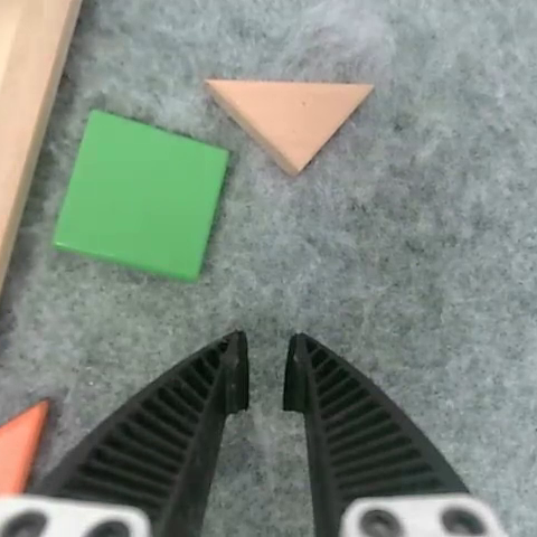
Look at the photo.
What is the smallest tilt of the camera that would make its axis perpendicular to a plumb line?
77°
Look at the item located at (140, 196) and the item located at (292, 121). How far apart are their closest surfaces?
0.9 centimeters
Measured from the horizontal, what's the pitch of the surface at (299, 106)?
0°
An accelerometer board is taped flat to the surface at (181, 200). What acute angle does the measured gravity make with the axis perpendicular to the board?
1°
